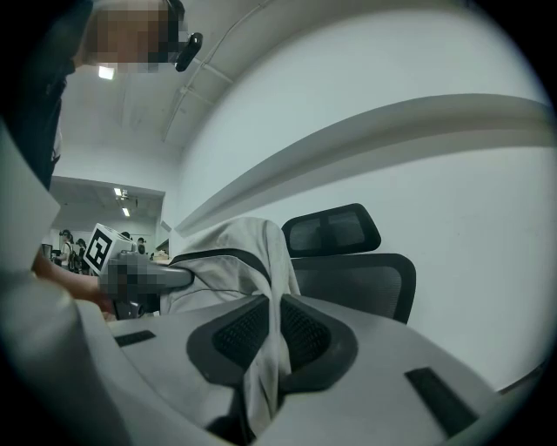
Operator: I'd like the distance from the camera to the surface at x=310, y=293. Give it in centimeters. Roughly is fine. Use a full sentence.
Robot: The surface at x=310, y=293 is at a depth of 41 cm.
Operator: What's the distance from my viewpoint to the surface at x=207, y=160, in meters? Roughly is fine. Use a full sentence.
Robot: Seen from the camera, the surface at x=207, y=160 lies at a depth of 1.07 m.
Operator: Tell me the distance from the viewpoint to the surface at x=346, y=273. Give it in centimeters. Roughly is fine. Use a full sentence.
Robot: From where the picture was taken, the surface at x=346, y=273 is about 36 cm away.
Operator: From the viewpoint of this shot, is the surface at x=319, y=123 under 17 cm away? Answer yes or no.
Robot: No.
